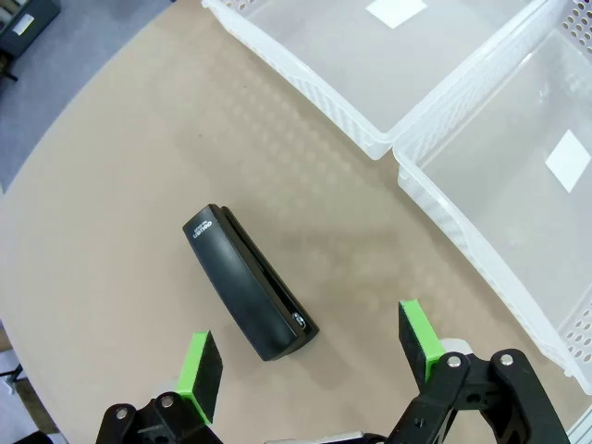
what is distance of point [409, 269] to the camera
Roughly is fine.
23 cm

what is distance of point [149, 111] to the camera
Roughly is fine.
28 cm

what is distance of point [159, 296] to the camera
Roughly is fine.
26 cm

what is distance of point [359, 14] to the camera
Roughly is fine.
26 cm

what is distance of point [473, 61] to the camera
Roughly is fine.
17 cm

